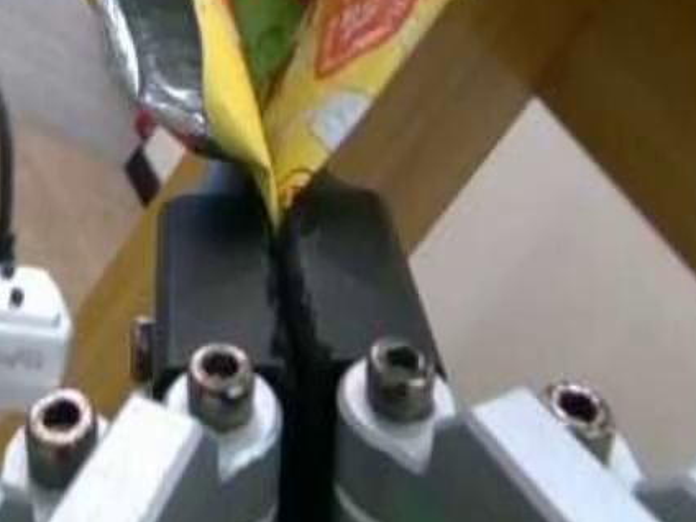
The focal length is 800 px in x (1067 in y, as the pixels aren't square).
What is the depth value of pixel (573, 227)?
roughly 116 centimeters
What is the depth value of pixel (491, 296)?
roughly 119 centimeters
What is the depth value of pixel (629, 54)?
roughly 88 centimeters
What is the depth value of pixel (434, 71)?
roughly 74 centimeters
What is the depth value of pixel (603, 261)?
roughly 114 centimeters
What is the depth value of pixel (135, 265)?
roughly 61 centimeters
